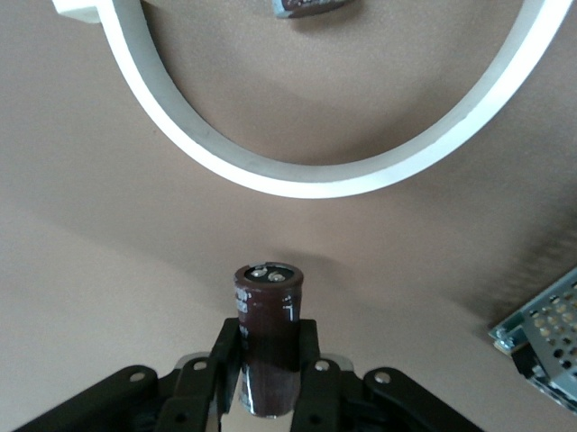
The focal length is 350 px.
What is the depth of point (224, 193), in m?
0.177
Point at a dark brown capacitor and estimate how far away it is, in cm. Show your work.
Pixel: (269, 297)
Endpoints: (242, 339), (297, 339)
Apparent size = 297 - 242 = 55 px
Real size ≈ 2.3 cm
Distance = focal length × real size / apparent size = 350 × 2.3 / 55 = 14.6 cm
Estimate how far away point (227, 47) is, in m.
0.149
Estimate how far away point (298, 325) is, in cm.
14.7
